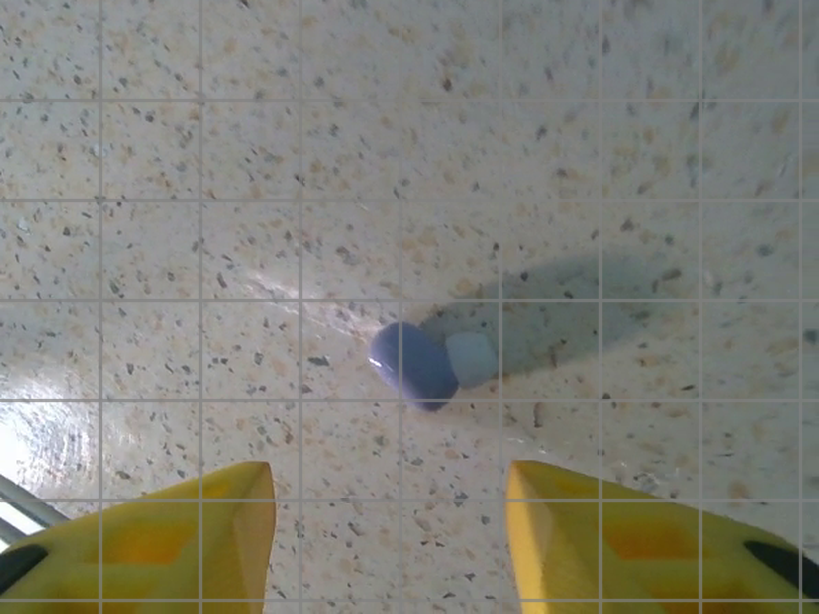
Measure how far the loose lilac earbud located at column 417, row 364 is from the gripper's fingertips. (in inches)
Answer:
1.1 inches.
